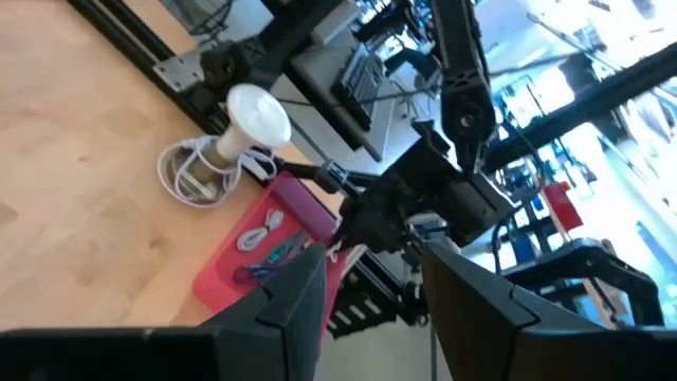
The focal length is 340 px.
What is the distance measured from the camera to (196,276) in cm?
45.1

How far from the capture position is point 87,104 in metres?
0.45

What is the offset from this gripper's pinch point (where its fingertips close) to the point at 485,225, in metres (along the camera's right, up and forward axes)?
(0.146, -0.016, 0.261)

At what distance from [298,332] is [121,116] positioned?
0.53 m

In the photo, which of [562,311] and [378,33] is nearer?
[562,311]

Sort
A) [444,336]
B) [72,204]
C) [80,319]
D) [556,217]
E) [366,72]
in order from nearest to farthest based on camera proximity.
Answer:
[444,336]
[80,319]
[72,204]
[366,72]
[556,217]

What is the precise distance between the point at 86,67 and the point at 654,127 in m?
5.34

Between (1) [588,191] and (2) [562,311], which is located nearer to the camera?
(2) [562,311]

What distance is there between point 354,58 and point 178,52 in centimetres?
59.9

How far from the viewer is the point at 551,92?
4.15 meters

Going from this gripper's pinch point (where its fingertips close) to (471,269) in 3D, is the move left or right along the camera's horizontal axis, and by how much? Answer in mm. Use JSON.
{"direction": "right", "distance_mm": 22}

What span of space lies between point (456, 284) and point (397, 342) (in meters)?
2.31

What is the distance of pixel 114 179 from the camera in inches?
16.83

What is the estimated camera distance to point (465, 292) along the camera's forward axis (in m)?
0.08

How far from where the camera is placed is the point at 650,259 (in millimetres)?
3799

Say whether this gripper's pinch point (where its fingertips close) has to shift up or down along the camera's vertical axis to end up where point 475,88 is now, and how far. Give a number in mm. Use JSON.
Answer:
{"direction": "up", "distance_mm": 129}

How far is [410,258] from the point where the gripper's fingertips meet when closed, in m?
0.35

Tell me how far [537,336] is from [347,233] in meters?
0.41

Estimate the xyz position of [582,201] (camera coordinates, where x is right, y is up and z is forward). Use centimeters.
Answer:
(302.8, -9.7, 426.2)

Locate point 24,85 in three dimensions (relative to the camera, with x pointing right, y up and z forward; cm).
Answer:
(-37.3, 12.8, 40.0)

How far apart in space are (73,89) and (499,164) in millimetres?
603

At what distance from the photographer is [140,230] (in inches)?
16.68

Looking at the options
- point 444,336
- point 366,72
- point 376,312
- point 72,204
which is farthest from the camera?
point 366,72

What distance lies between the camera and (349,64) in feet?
3.37

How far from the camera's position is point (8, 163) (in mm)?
351

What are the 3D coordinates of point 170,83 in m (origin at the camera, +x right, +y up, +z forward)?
(-0.277, 0.180, 0.553)
